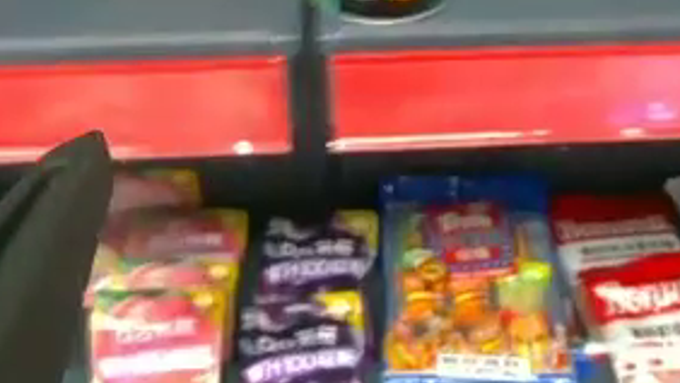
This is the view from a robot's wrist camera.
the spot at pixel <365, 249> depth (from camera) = 28.6 in
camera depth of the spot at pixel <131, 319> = 26.4 in
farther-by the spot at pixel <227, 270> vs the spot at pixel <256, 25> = 15.3 in
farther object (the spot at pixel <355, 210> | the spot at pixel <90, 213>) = the spot at pixel <355, 210>
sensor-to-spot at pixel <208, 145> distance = 12.9 in
